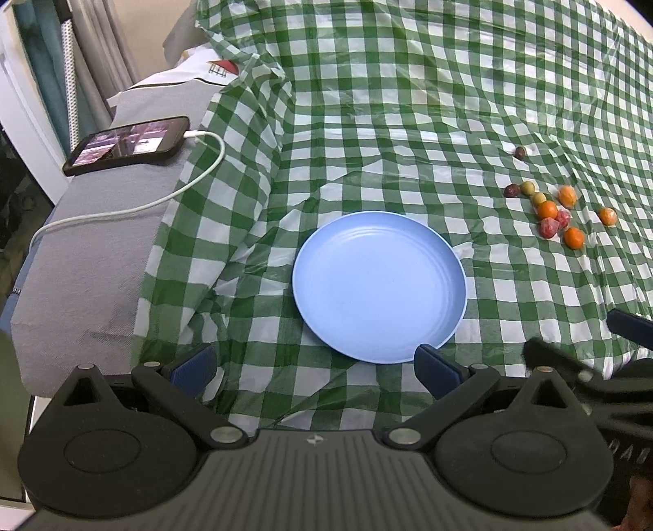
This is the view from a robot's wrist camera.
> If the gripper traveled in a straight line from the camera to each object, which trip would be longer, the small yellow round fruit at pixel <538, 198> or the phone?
the small yellow round fruit
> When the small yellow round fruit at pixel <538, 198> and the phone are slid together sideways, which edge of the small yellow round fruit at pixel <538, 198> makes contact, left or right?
left
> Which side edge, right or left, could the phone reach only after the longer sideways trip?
right
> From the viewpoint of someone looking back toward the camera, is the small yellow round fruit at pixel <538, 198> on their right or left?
left
